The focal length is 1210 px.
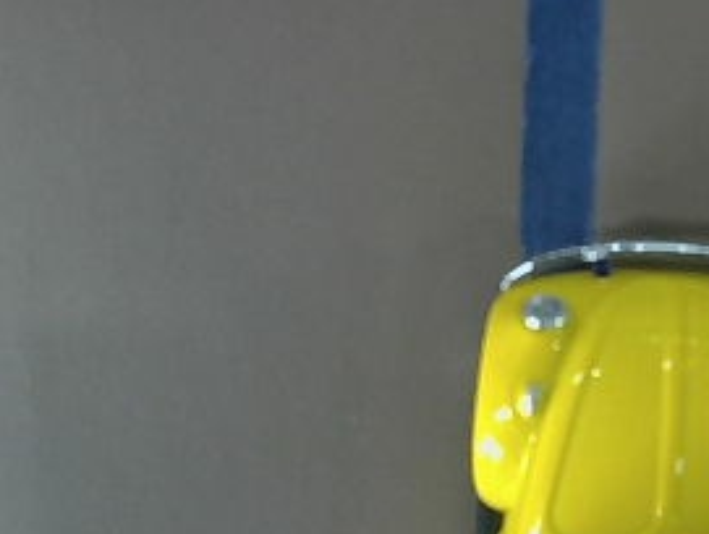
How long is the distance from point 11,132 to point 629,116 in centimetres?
8.3

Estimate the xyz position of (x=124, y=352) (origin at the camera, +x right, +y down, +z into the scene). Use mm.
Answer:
(-31, 12, 175)

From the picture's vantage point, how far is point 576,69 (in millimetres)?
160

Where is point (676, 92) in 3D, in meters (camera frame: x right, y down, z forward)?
(0.043, -0.023, 0.159)

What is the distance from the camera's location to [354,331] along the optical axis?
170 mm

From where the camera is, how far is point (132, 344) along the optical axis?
0.175 meters

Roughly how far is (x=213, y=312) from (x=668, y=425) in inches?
2.64

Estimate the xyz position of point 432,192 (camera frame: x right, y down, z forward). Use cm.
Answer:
(1.1, -1.0, 16.6)

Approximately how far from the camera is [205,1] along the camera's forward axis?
0.546 ft

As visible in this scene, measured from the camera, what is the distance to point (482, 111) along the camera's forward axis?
16.3 cm

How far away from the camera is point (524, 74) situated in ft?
0.529

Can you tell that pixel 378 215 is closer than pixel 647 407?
No

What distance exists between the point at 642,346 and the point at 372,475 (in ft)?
0.162

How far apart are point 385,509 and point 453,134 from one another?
2.12 inches

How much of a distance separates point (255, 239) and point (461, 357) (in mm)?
33

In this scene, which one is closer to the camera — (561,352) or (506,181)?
(561,352)

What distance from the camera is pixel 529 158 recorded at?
0.163 m

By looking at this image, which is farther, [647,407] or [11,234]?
[11,234]

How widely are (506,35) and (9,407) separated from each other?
0.086m

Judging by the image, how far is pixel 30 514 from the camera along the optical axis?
181mm

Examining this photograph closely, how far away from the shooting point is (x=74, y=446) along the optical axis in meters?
0.178
